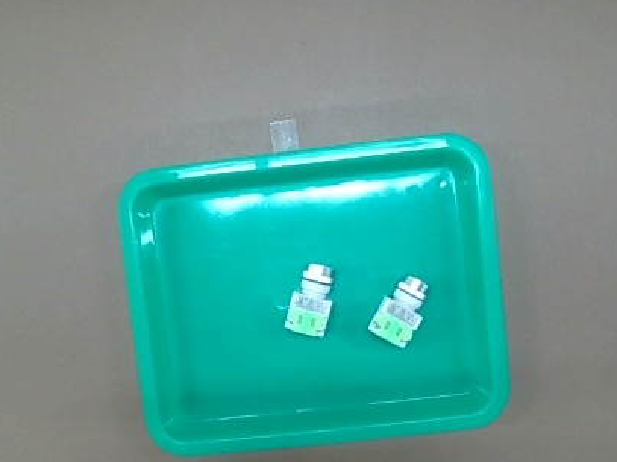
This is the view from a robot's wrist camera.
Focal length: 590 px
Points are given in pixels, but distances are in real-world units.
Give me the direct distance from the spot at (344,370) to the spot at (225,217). 18.2 cm
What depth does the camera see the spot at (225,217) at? 55.3 cm
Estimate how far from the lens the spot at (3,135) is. 56.3 cm
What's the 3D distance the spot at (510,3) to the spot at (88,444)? 57.3 cm
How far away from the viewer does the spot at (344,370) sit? 54.6 cm
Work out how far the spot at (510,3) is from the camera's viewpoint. 55.6 cm
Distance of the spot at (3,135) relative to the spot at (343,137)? 32.2 cm
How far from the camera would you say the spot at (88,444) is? 55.0 cm
